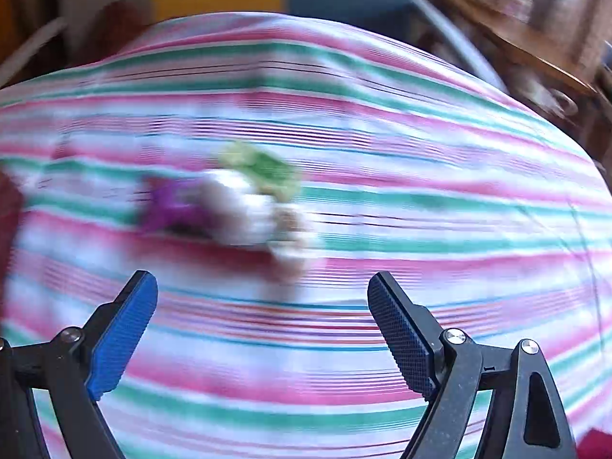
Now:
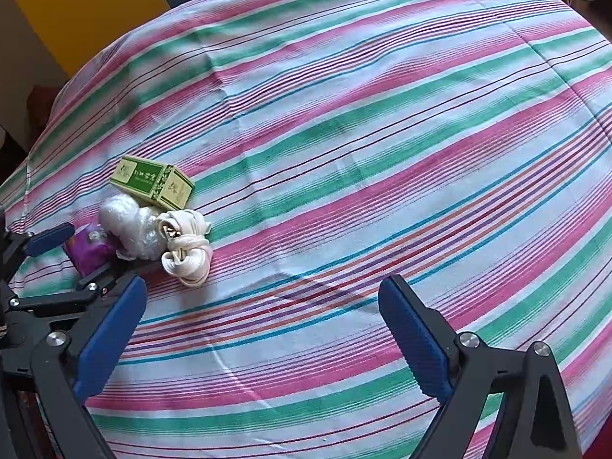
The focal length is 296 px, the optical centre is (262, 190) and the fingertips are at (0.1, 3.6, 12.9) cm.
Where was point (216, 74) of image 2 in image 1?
[346, 102]
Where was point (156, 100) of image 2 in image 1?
[280, 91]
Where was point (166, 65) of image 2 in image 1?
[306, 67]
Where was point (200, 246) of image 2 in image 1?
[310, 249]
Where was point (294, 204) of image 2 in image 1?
[396, 249]
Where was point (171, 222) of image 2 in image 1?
[294, 216]
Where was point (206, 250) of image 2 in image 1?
[310, 254]
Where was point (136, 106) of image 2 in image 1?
[259, 85]
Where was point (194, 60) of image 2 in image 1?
[332, 79]
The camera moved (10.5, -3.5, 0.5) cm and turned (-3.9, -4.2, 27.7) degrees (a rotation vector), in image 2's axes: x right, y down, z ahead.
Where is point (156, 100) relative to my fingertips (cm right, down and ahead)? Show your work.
In image 1: (280, 91)
Lens distortion: too large to triangulate
Depth ~ 30.1 cm
Right of the camera ~ -11.6 cm
Down from the camera ~ -10.0 cm
From the fingertips = (right, down, depth) - fingertips = (-11.6, -10.0, 30.1) - (0.1, 3.6, 12.9) = (-11.7, -13.6, 17.2) cm
Between the fingers? no
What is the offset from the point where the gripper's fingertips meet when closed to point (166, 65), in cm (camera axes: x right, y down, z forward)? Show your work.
In image 1: (306, 67)
Lens distortion: too large to triangulate
Depth ~ 29.7 cm
Right of the camera ~ -10.7 cm
Down from the camera ~ -14.1 cm
From the fingertips = (right, down, depth) - fingertips = (-10.7, -14.1, 29.7) - (0.1, 3.6, 12.9) = (-10.8, -17.7, 16.8) cm
Between the fingers? no
